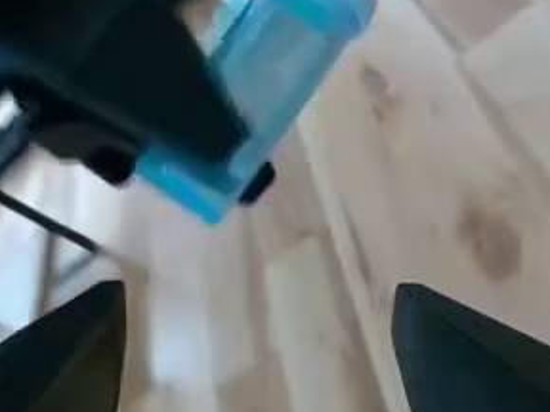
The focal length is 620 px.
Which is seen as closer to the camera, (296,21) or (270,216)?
(296,21)

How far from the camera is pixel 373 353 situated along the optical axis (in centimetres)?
26.0

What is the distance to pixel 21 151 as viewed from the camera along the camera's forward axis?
2.210 feet

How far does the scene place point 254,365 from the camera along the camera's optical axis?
29.9 centimetres

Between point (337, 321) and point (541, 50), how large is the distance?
5.80 inches

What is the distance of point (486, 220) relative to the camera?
25.7cm

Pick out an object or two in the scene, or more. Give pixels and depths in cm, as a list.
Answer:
- blue bottle (274, 27): 13.0 cm

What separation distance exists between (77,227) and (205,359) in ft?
0.74

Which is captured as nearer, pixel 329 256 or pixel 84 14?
pixel 84 14

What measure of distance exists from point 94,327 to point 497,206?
0.678 ft

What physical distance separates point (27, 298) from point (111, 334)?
0.34 meters

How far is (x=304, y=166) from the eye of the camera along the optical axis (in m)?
0.35

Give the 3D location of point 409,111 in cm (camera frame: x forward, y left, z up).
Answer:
(31.2, -6.5, 4.7)

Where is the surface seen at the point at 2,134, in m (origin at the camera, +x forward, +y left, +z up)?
(0.706, 0.324, 0.085)

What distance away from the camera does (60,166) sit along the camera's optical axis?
588mm

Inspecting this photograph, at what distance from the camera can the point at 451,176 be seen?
0.910ft

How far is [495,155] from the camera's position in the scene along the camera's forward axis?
0.878ft

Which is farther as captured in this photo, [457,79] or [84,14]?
[457,79]
